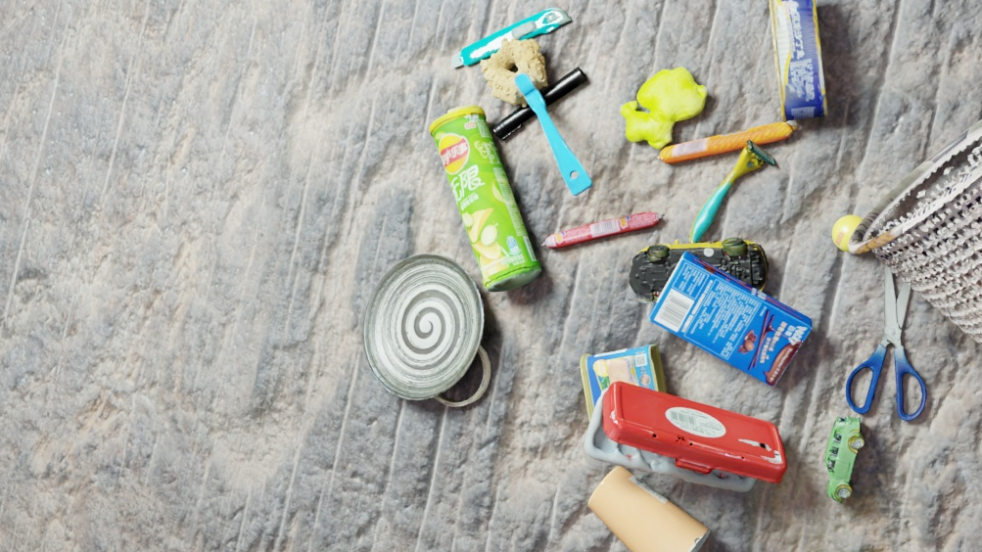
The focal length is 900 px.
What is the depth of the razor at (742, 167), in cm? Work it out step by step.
Edge pixels: (690, 239), (773, 157)
Real size across the view ≈ 13.1 cm
Size in the image = √((773 - 690)² + (239 - 157)²) = 117 px
Depth = focal length · real size / size in the image = 900 · 13.1 / 117 = 100.8 cm
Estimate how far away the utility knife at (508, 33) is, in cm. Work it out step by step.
Edge pixels: (453, 63), (567, 13)
Real size across the view ≈ 15.3 cm
Size in the image = √((567 - 453)² + (63 - 13)²) = 124 px
Depth = focal length · real size / size in the image = 900 · 15.3 / 124 = 111.0 cm
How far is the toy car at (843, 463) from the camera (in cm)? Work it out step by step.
Edge pixels: (853, 416), (832, 499)
Real size across the view ≈ 9.0 cm
Size in the image = √((853 - 832)² + (499 - 416)²) = 86 px
Depth = focal length · real size / size in the image = 900 · 9.0 / 86 = 94.2 cm
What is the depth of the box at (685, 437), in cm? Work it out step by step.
Edge pixels: (592, 416), (786, 466)
Real size across the view ≈ 21.3 cm
Size in the image = √((786 - 592)² + (466 - 416)²) = 200 px
Depth = focal length · real size / size in the image = 900 · 21.3 / 200 = 95.8 cm
